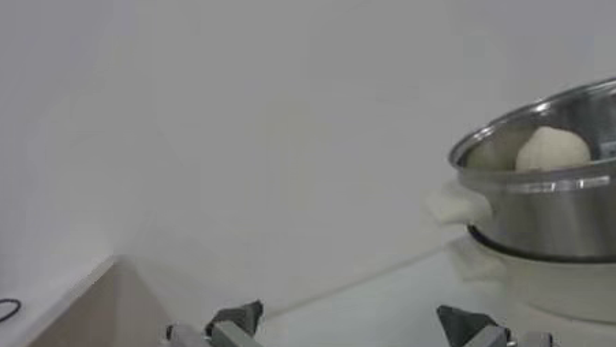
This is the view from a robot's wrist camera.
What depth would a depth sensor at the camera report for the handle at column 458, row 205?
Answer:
39.5 centimetres.
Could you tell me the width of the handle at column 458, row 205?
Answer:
5.9 centimetres.
